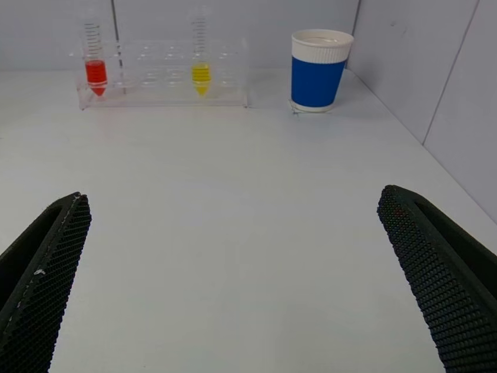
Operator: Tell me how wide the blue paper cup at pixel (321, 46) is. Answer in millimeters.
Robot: About 62 mm.
